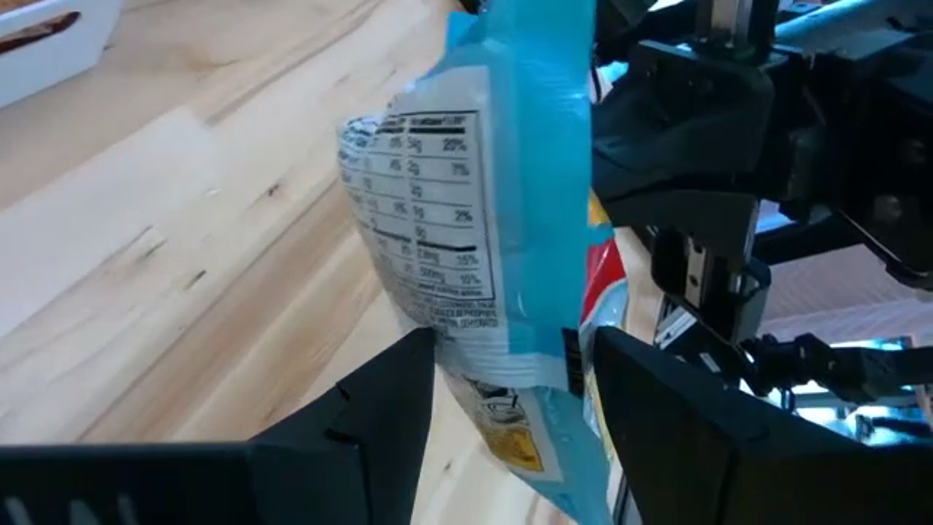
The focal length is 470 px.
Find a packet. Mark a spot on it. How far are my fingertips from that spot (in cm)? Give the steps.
Where the fingertips would meet: at (514, 350), depth ≈ 11.0 cm
Packet: at (487, 232), depth ≈ 9.0 cm
Ahead = object depth - fingertip depth = 9.0 - 11.0 = -2.0 cm
Right of the fingertips ≈ -0.7 cm
Down from the fingertips ≈ -2.6 cm
Distance = √(ahead² + right² + down²) = √((-2.0)² + (-0.7)² + (-2.6)²) = 3.4 cm
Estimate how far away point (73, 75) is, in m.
0.26
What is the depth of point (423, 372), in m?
0.09
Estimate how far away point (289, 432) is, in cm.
6.1
